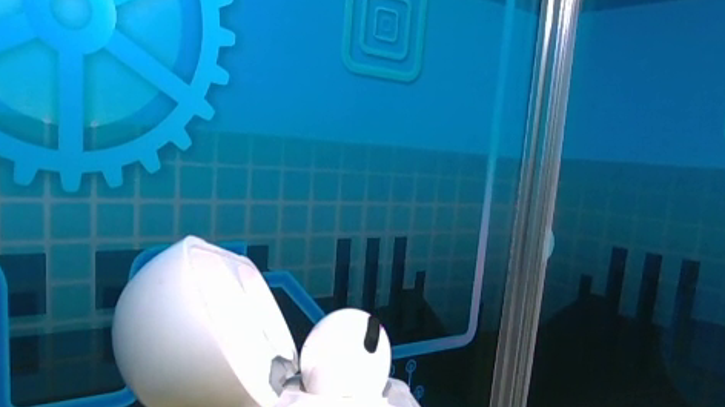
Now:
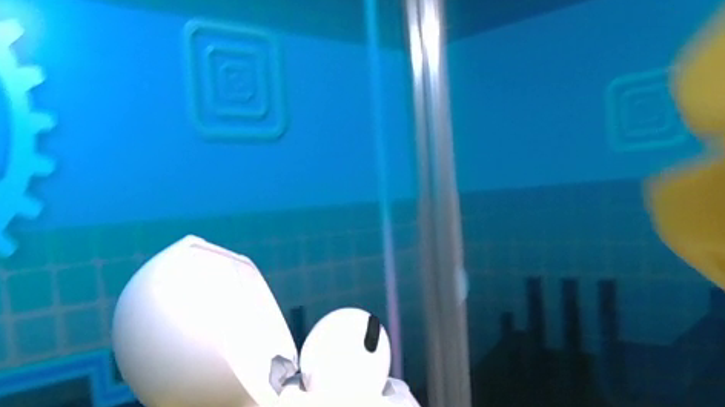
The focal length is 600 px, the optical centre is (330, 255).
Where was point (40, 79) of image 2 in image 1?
[229, 0]
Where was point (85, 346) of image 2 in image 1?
[229, 236]
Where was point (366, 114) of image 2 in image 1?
[492, 71]
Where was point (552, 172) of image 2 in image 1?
[659, 153]
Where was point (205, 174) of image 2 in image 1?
[346, 104]
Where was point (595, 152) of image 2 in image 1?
[706, 140]
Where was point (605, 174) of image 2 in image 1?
[713, 162]
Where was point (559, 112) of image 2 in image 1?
[680, 97]
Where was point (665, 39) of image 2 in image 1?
out of view
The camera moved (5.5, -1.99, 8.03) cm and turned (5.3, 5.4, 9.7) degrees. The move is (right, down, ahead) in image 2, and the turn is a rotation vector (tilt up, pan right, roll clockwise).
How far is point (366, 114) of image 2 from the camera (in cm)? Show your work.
Match in image 1: (492, 71)
Lens distortion: small
Corrected for the turn = (492, 71) rotated by (-5.3, -5.4, -9.7) degrees = (403, 114)
Shift in x = 403 − 366 = 37 px
Pixels from centre = 403 − 330 = 73 px
Depth = (focal length × move right − pixels from centre × move ahead) ÷ shift = (600 × 5.5 − 73 × 8.03) ÷ 37 = (3300 − 586.19) ÷ 37 = 2713.81 ÷ 37 = 73.3 cm
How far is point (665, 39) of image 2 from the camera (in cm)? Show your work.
Match in image 1: out of view, so can't triangulate
Depth ≈ 57.2 cm
